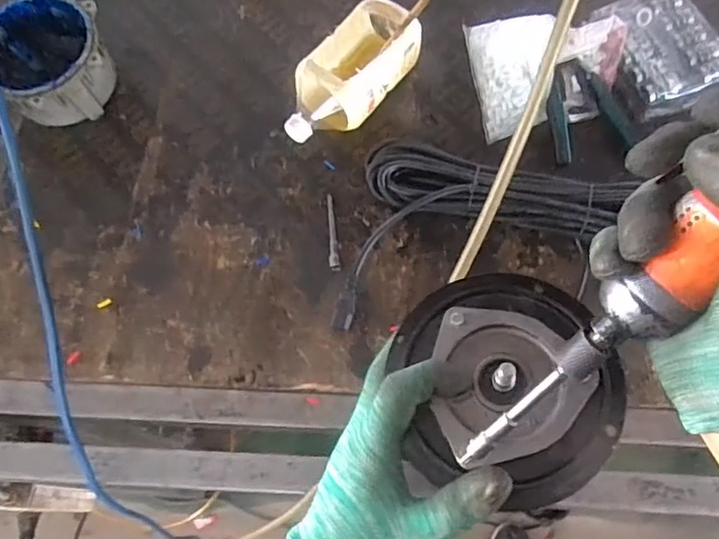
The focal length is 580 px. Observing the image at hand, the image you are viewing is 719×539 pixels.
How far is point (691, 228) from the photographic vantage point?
0.233m

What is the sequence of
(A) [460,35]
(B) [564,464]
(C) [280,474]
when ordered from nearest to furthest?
1. (B) [564,464]
2. (C) [280,474]
3. (A) [460,35]

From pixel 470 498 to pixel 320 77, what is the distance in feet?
1.743

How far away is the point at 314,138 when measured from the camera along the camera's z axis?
0.751 m

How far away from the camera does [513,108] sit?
71.9 centimetres

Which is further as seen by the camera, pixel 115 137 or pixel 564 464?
pixel 115 137

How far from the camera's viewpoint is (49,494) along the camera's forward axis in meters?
0.759

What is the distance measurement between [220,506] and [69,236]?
864 mm

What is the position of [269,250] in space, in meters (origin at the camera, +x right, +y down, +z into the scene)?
(-0.107, -0.023, 0.693)

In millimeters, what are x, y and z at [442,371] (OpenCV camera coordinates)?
(50, 61, 341)

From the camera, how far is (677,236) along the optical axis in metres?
0.237

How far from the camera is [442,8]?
0.822 metres

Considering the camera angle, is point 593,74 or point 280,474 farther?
point 593,74

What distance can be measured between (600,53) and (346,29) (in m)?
0.330

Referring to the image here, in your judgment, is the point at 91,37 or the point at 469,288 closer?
the point at 469,288

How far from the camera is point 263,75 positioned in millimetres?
798

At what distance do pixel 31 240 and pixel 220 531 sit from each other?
1.070 meters

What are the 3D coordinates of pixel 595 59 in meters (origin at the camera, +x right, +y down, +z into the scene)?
(0.306, -0.271, 0.741)

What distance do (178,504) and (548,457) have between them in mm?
1186

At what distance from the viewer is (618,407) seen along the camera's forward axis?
0.335m

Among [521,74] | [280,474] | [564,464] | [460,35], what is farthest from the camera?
[460,35]

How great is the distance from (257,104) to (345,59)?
13.3 cm

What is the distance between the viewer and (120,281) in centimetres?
68.3
